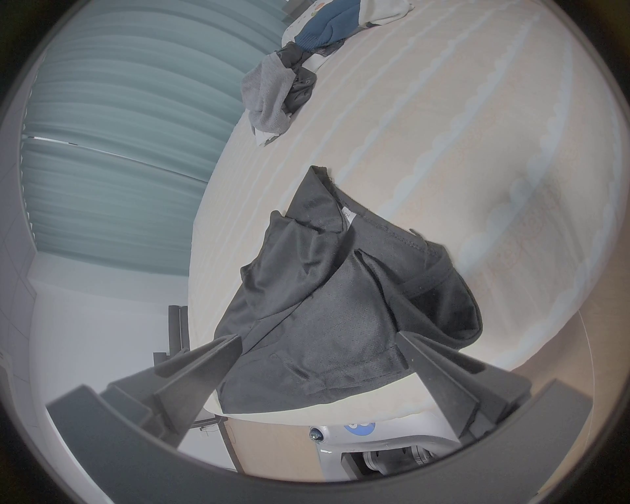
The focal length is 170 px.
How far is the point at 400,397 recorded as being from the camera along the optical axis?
0.106m

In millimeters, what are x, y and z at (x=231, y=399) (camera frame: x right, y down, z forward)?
(-201, 352, 301)

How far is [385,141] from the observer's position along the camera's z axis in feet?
0.501

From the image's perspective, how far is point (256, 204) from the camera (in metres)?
0.338

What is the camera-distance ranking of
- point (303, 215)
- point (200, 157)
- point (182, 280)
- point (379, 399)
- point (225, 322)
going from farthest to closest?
point (182, 280) → point (200, 157) → point (225, 322) → point (303, 215) → point (379, 399)

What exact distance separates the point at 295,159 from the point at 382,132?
0.508 feet

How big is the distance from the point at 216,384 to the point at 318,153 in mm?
270

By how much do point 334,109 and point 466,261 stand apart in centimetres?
27.3

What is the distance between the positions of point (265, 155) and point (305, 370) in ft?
1.395

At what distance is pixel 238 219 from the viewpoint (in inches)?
16.06

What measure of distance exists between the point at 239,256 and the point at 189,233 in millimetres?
1882

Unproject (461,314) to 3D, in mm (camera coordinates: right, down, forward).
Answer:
(94, 40, 84)

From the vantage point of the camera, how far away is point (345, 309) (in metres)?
0.145

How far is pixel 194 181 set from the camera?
1308 millimetres

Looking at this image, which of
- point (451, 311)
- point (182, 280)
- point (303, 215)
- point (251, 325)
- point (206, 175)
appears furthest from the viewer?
point (182, 280)

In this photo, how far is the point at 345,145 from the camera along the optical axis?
19.1 centimetres

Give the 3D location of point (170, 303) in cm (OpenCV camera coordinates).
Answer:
(-199.4, 69.7, 183.8)

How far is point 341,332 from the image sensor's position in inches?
5.68

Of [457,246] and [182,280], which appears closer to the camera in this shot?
[457,246]

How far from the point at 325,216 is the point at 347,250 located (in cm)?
4.7

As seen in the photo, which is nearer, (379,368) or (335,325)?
(379,368)

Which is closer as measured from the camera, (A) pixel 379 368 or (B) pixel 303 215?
(A) pixel 379 368

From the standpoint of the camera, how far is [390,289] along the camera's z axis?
4.73 inches
